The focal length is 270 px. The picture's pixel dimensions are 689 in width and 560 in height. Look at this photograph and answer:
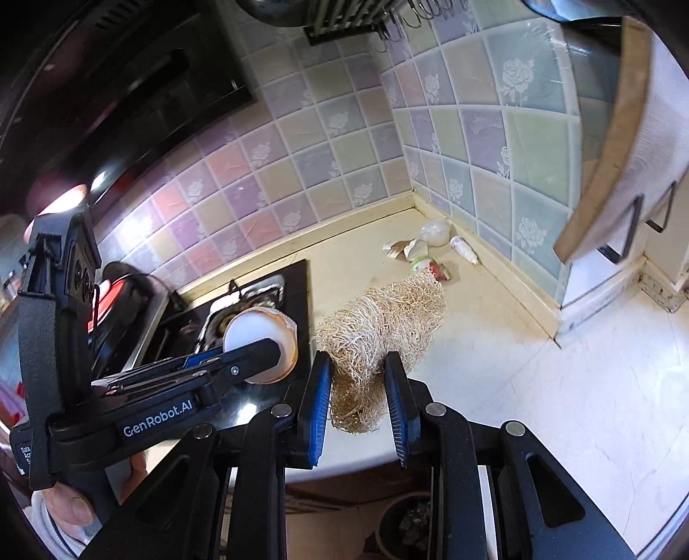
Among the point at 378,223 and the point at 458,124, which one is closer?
the point at 458,124

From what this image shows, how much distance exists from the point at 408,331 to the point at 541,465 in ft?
0.34

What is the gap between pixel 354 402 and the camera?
0.12 metres

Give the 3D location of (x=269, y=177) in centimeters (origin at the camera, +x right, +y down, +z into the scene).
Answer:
(-20.5, -29.2, 58.8)

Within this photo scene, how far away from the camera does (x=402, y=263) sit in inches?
19.23

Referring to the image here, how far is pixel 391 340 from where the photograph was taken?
13.6cm

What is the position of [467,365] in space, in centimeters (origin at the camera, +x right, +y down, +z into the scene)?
(14.2, 8.5, 30.0)

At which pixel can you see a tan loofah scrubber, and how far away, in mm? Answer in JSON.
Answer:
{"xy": [383, 323], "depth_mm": 137}

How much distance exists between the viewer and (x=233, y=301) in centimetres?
56.6

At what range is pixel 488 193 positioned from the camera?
1.102 feet

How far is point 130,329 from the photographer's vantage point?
1.906ft

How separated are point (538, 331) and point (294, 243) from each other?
0.58m

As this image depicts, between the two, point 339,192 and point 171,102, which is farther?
point 339,192

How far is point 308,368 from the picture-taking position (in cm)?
37.4

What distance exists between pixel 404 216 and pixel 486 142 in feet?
1.13

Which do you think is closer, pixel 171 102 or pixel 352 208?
pixel 171 102

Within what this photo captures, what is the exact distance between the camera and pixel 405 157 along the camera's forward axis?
59.5 cm

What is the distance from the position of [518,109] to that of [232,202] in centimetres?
64.1
